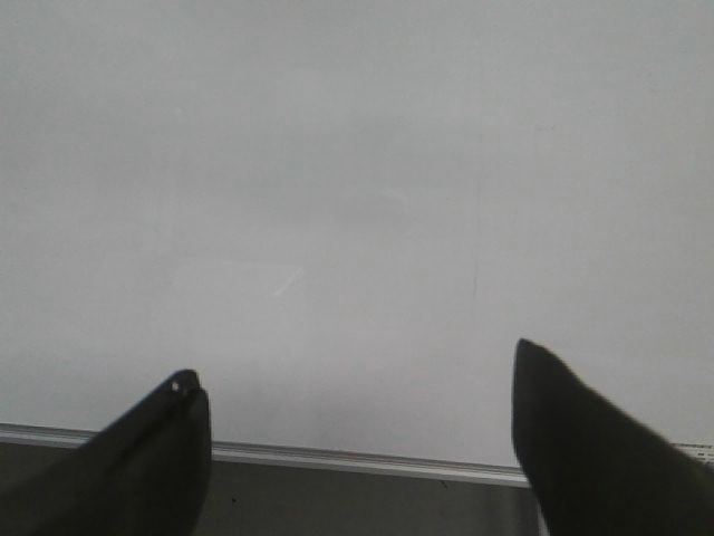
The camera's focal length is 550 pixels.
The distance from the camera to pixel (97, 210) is 31.5 centimeters.
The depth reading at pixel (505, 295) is 33.1 centimeters.
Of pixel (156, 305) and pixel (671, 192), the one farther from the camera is pixel (156, 305).
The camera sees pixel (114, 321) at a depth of 35.2 centimeters.
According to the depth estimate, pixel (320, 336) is 35.0 centimeters from the camera.
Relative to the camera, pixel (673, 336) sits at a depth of 34.0 centimeters.
